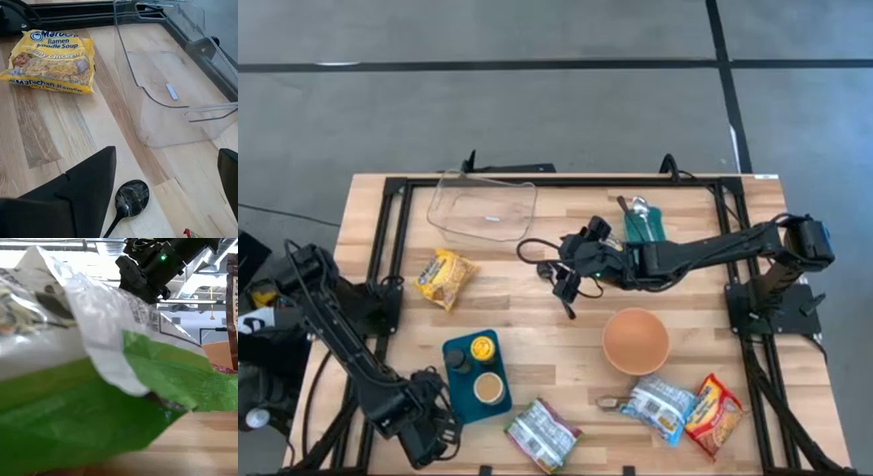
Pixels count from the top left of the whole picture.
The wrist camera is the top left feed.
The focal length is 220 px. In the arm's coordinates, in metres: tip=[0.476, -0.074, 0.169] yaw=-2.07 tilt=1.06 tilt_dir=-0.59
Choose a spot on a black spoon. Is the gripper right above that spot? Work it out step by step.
Black spoon: pixel (128, 199)
Spot straight below the gripper: (129, 234)
Gap right in the image ≈ -0.005 m
Gap up in the image ≈ 0.036 m
Image right, in the arm's axes = (cos(yaw), sin(yaw)) = (cos(-2.07), sin(-2.07)) = (-0.479, -0.878)
Image up, in the arm's axes = (-sin(yaw), cos(yaw)) = (0.878, -0.479)
Move = gap right · image right + gap up · image up = -0.005 · (-0.479, -0.878) + 0.036 · (0.878, -0.479) = (0.034, -0.013) m
Goal = tip + move = (0.476, -0.074) + (0.034, -0.013) = (0.510, -0.087) m
Distance to move = √(0.034² + (-0.013)²) = 0.036 m
Lined up (within 0.02 m)? 0.036 ≥ 0.02, so no
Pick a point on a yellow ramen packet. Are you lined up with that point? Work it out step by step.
Yellow ramen packet: pixel (52, 63)
Spot straight below the gripper: (129, 234)
Gap right in the image ≈ -0.138 m
Gap up in the image ≈ 0.218 m
Image right, in the arm's axes = (cos(yaw), sin(yaw)) = (cos(-2.07), sin(-2.07)) = (-0.479, -0.878)
Image up, in the arm's axes = (-sin(yaw), cos(yaw)) = (0.878, -0.479)
Move = gap right · image right + gap up · image up = -0.138 · (-0.479, -0.878) + 0.218 · (0.878, -0.479) = (0.258, 0.017) m
Goal = tip + move = (0.476, -0.074) + (0.258, 0.017) = (0.734, -0.057) m
Distance to move = √(0.258² + 0.017²) = 0.259 m
Lined up (within 0.02 m)? 0.259 ≥ 0.02, so no
